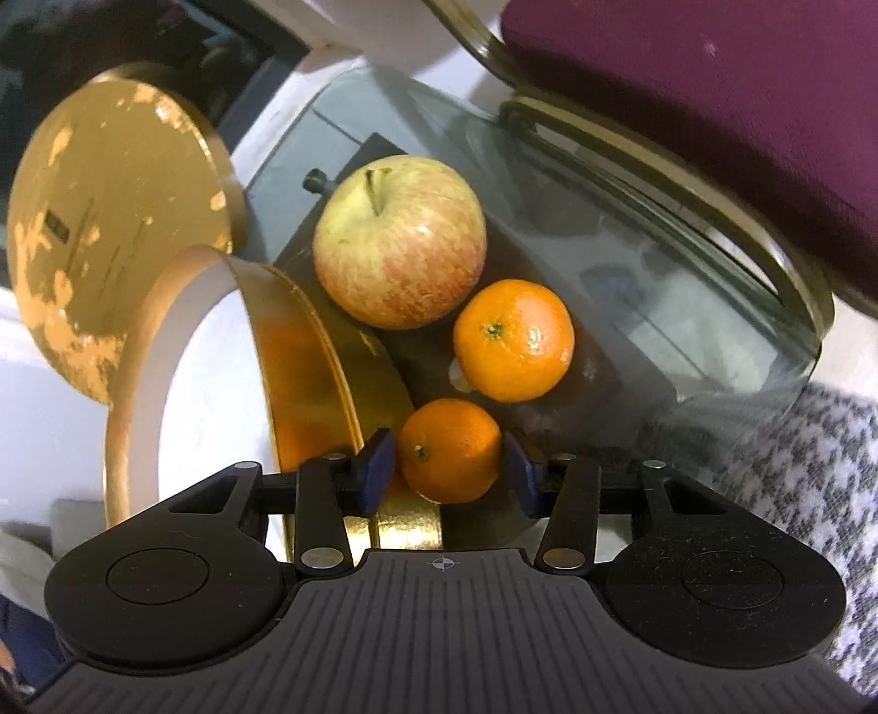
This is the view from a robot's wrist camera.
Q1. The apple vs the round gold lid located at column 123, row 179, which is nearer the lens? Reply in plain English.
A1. I'd say the apple.

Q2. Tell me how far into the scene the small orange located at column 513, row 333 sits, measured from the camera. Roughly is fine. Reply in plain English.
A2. 14 cm or so.

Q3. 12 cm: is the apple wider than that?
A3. no

